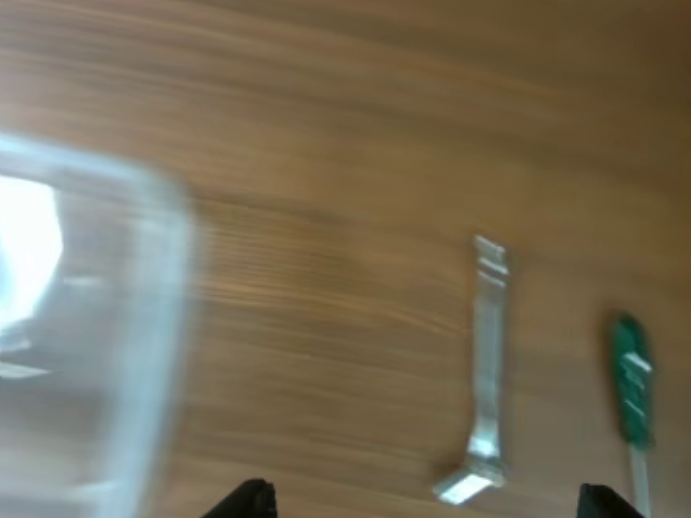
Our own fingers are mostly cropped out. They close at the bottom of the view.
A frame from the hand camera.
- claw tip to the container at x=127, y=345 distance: 277 mm.
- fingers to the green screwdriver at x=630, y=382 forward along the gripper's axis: 226 mm.
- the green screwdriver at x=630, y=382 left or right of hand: Right.
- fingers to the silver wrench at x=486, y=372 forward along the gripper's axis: 222 mm.
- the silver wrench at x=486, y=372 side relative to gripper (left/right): Right.
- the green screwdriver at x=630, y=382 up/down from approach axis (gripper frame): 126 mm down.
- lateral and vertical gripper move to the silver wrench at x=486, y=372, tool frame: 31 mm right, 117 mm down.
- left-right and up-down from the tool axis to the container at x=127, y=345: 157 mm left, 93 mm down.
